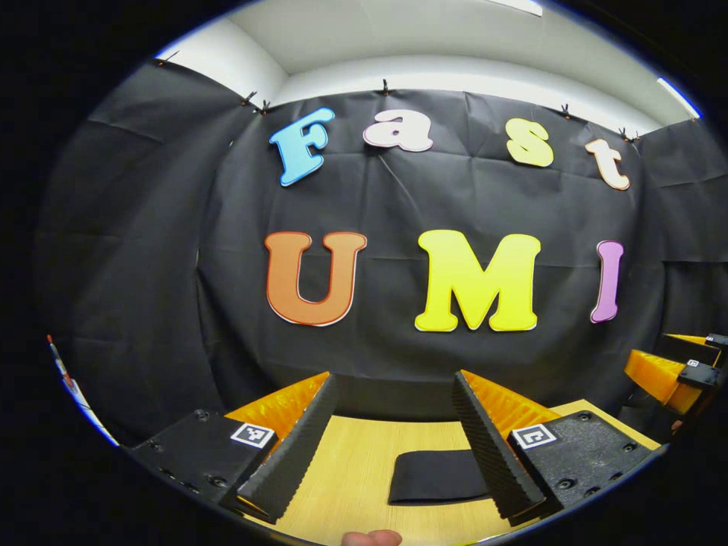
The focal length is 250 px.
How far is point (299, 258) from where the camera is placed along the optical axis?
2.219 ft

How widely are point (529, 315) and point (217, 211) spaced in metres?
1.025

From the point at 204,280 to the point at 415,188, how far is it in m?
0.733

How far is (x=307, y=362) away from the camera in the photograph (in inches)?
24.67

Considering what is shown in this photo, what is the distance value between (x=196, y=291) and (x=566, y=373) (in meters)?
1.209

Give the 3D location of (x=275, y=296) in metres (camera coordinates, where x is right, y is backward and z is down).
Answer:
(-0.260, -0.674, 0.074)

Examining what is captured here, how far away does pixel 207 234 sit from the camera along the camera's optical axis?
0.694m

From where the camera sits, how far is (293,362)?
63.4 centimetres

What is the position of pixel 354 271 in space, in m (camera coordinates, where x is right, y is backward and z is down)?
(-0.025, -0.642, -0.006)

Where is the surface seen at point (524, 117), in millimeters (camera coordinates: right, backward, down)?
(563, -576, -682)

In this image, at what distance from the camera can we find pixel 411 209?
626 millimetres

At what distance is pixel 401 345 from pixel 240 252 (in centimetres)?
57.6

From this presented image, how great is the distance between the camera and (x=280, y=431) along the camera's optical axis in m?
0.074

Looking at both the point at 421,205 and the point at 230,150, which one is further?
the point at 230,150

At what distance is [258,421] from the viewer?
7.8cm

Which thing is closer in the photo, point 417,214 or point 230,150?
point 417,214

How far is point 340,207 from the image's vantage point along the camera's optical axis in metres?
0.676

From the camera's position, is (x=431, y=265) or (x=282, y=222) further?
(x=282, y=222)

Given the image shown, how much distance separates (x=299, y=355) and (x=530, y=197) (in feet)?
2.749

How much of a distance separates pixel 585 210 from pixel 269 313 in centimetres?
102.4

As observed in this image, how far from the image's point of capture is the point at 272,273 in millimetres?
688
